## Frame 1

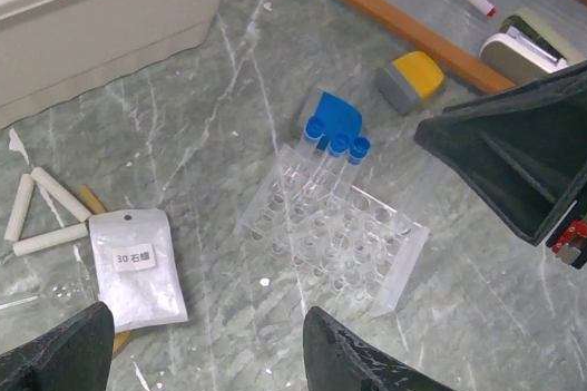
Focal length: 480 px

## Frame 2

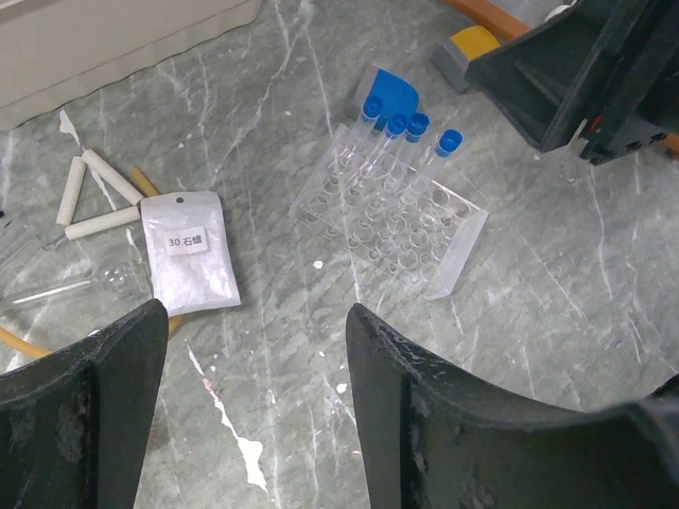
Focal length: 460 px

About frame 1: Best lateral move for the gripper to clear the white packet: right.
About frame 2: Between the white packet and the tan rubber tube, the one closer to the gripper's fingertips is the white packet.
